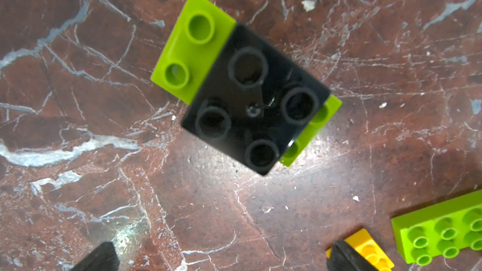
Would shoving the yellow brick at <360, 240> rightward bring it closer to the middle of the picture?
no

If someone meant to list the yellow brick at <360, 240> and the long lime-green studded plastic brick at <471, 220> from right to left but mistakenly went left to right, which would they name first, the yellow brick at <360, 240> or the long lime-green studded plastic brick at <471, 220>?
the yellow brick

Would the NumPy slice img[:, :img.shape[1] // 2] include the long lime-green studded plastic brick at <471, 220>?
no

